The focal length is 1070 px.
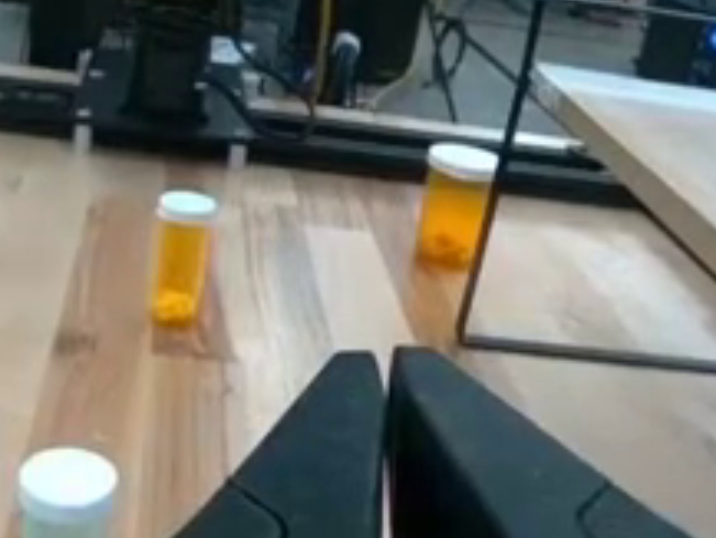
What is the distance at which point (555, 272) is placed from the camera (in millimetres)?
675

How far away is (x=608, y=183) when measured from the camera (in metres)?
0.81

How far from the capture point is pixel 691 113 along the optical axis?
463mm

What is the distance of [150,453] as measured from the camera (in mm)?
415

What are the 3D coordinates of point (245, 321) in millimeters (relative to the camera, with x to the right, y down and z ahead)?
(-57, 26, 533)

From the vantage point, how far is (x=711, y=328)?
638mm

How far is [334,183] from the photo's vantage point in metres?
0.75

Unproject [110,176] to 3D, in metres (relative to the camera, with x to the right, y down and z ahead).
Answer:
(-0.162, -0.061, 0.681)

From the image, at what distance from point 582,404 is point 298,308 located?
0.15m

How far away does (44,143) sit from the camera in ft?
2.35

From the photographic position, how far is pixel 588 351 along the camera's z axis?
0.58 meters

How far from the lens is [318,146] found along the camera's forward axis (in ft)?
2.53

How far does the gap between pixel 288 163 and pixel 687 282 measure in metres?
0.28

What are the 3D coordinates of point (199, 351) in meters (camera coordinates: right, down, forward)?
(-0.075, 0.038, 0.496)
